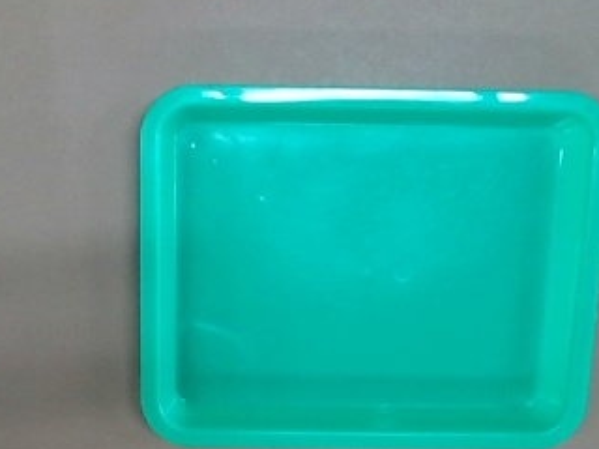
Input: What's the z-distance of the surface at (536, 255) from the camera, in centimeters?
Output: 56.5cm.
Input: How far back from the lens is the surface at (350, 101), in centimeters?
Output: 52.2cm.
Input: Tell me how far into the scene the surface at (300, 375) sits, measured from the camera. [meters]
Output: 0.557m.
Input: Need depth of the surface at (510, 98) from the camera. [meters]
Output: 0.530m.
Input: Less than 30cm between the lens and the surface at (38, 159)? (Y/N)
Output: N.
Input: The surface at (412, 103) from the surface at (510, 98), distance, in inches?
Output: 2.6in.
